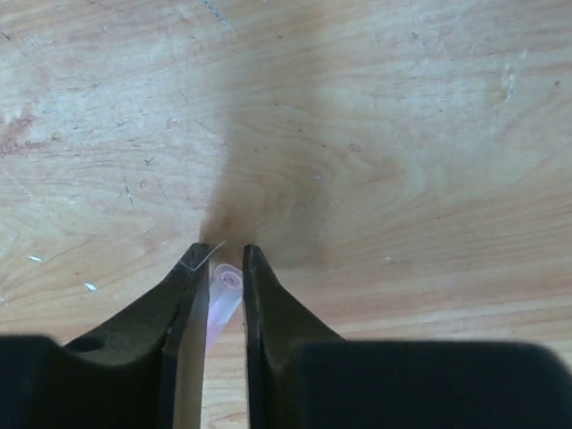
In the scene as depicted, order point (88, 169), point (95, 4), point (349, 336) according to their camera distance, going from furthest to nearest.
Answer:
point (349, 336) → point (88, 169) → point (95, 4)

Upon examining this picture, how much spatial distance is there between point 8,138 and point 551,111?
0.153 m

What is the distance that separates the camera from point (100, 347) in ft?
0.233

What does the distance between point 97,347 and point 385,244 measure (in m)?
0.096

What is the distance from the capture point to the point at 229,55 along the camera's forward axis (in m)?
0.123

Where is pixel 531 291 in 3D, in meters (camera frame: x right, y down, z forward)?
(0.074, 0.023, 0.150)

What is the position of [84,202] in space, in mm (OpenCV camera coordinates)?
(-65, -4, 147)

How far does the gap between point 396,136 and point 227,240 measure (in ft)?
0.196

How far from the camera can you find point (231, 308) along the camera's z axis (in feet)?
0.526

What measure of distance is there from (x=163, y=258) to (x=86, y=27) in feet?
0.242

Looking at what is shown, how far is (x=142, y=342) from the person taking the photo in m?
0.075

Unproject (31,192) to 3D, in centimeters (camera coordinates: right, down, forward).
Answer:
(-8.2, -0.7, 14.6)

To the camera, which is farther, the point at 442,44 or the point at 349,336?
the point at 349,336

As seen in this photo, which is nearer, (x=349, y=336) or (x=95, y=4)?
(x=95, y=4)

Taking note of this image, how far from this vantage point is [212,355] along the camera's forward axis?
17.2cm

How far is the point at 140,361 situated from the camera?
0.060 meters

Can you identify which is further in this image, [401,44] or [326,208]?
[326,208]

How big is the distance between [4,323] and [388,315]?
0.142 meters

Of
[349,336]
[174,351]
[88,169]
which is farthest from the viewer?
[349,336]

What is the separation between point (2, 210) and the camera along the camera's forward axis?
15.0 cm

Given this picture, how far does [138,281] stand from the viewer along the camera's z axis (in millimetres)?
159

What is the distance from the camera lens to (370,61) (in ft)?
0.399
